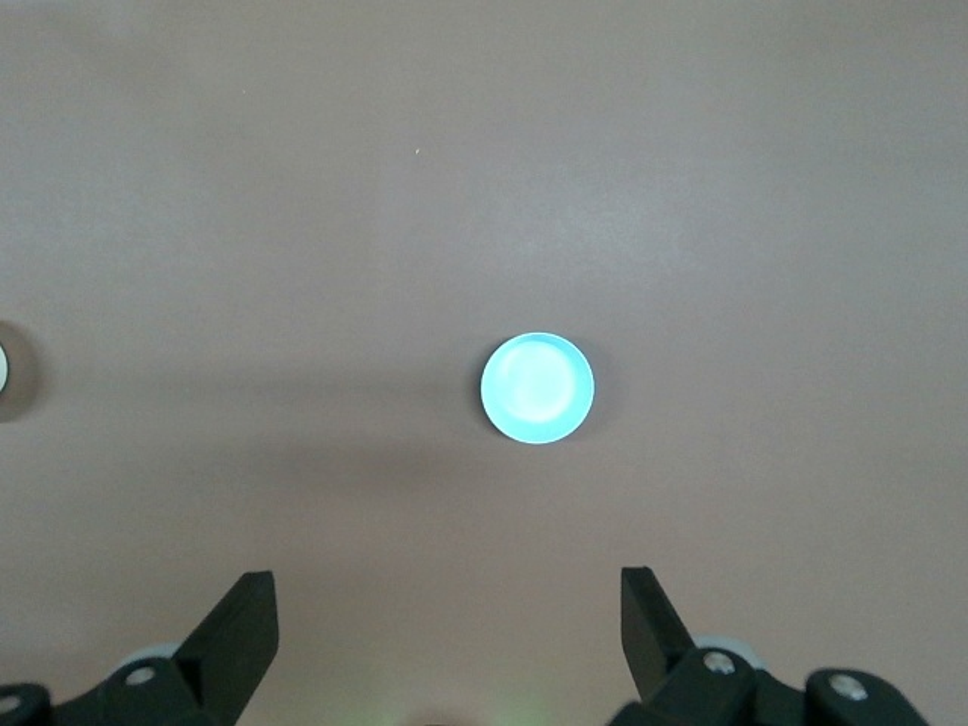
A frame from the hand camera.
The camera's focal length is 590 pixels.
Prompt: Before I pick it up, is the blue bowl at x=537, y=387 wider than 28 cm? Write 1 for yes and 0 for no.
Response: 0

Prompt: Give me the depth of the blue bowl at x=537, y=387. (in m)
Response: approximately 0.651 m

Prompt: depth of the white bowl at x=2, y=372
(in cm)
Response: approximately 66.2 cm

